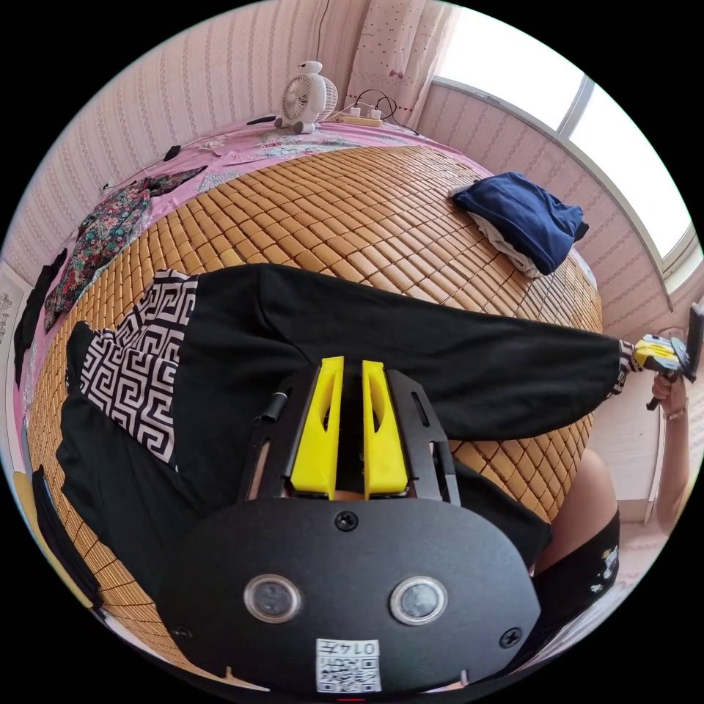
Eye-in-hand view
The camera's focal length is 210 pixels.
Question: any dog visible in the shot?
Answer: No, there's no dog in view.

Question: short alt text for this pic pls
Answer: Handheld grippers working with clothes on a bed

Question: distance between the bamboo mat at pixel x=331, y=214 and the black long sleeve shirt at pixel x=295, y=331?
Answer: A straight line from the bamboo mat at pixel x=331, y=214 to the black long sleeve shirt at pixel x=295, y=331 would be 232mm long.

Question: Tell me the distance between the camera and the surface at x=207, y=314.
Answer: The surface at x=207, y=314 is at a depth of 205mm.

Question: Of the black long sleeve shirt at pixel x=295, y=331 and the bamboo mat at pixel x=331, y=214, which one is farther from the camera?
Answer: Depth comparison of the bamboo mat at pixel x=331, y=214 and the black long sleeve shirt at pixel x=295, y=331: the farther is the bamboo mat.

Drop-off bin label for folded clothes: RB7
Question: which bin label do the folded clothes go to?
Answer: Folded clothes go to bin RB7.

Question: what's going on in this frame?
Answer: A gripper with yellow jaws is over a black garment spread on a tiled mat on a bed, while a person's hand at the right holds a second yellow and black gripper at the end of a sleeve.

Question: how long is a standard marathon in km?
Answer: A marathon is 42.195 km long.

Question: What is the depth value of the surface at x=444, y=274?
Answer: The image puts the surface at x=444, y=274 at a depth of 278mm.

